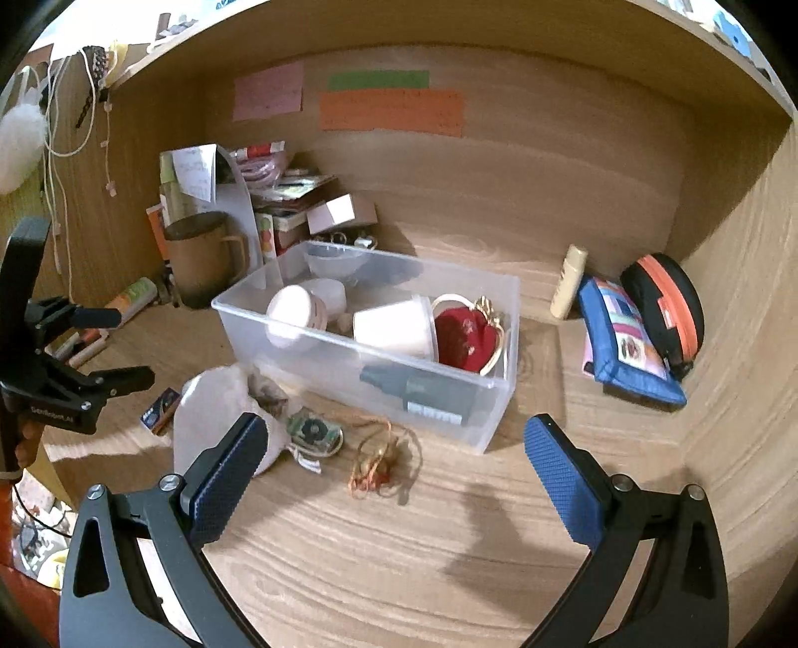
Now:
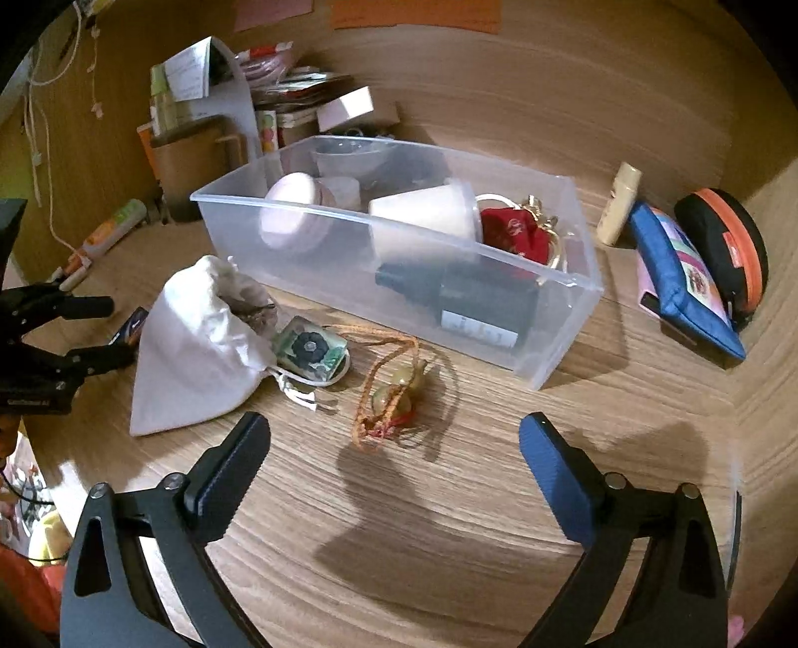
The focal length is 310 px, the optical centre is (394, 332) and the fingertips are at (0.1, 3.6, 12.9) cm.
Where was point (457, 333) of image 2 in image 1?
[420, 416]
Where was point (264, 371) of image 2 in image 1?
[282, 446]
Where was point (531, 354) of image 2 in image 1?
[475, 428]
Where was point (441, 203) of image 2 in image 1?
[406, 317]
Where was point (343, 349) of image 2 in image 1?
[338, 430]
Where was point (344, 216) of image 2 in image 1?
[333, 339]
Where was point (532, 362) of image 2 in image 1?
[476, 434]
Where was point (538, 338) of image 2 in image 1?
[479, 417]
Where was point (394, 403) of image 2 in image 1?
[375, 467]
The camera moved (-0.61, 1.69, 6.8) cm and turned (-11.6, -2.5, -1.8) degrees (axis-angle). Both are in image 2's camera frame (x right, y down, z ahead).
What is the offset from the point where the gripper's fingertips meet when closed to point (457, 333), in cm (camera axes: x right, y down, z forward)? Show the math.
In image 1: (420, 416)
Lens distortion: small
Corrected for the turn = (420, 416) rotated by (11.6, 2.5, 1.8) degrees = (431, 352)
Parallax in x = 431 - 457 = -26 px
Pixels from centre = 431 - 394 = 37 px
Depth = (focal length * move right - pixels from centre * move ahead) / parallax = (310 * (-0.61) - 37 * 6.8) / (-26) = (-189.1 - 251.6) / (-26) = -440.7 / (-26) = 16.9 cm
Right of the camera = (x - centre x) * depth / focal length = (457 - 394) * 16.9 / 310 = 3.4 cm
Down from the camera = (y - centre y) * depth / focal length = (333 - 332) * 16.9 / 310 = 0.1 cm
From the fingertips = (right, down, depth) - fingertips = (3.4, 0.1, 16.9) - (0.1, 3.6, 12.9) = (3.3, -3.5, 4.0) cm
Is that point where the fingertips would close? no
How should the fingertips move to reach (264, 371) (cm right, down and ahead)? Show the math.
In image 1: (282, 446)
Lens distortion: too large to triangulate
Depth ~ 14.6 cm
Right of the camera ~ -6.5 cm
Down from the camera ~ 2.0 cm
From the fingertips = (right, down, depth) - fingertips = (-6.5, 2.0, 14.6) - (0.1, 3.6, 12.9) = (-6.6, -1.6, 1.7) cm
Is that point where the fingertips would close? no
